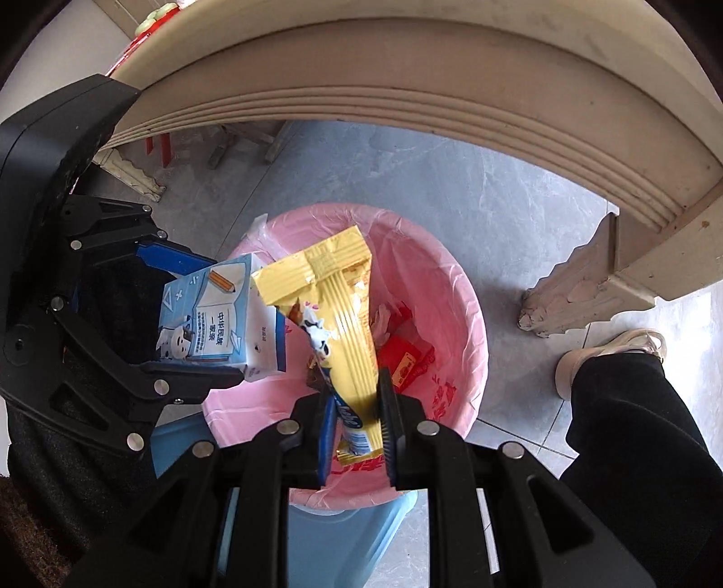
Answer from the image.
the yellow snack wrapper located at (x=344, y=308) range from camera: 88 millimetres.
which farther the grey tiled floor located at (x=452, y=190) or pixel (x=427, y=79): The grey tiled floor located at (x=452, y=190).
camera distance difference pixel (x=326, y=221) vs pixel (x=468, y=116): 135 millimetres.
